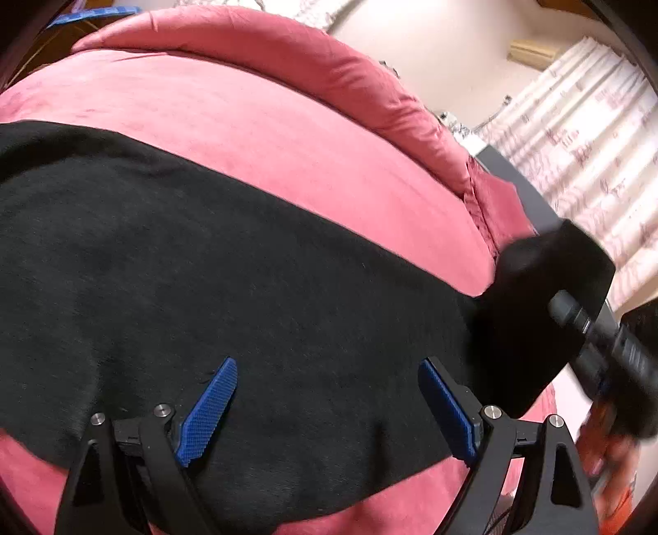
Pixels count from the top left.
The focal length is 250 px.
1. How far is the point at <426, 422> from me, looking through this camera in meters? Digits only.
0.183
2. depth from camera for the point at <171, 162>
Measure in meters. Digits only.
0.164
3. What's the distance to the point at <329, 196> from the camera position in meters? Digits only.
0.291
4. Estimate how far the point at <469, 144> lies from the point at <304, 147> in the physical scene. Measure in meters. Digits only.
1.932
5. Which of the point at <124, 187> and the point at <304, 147> is at the front, depth-wise?
point at <124, 187>
6. depth of the point at <146, 232>
Measure in meters. Digits only.
0.133
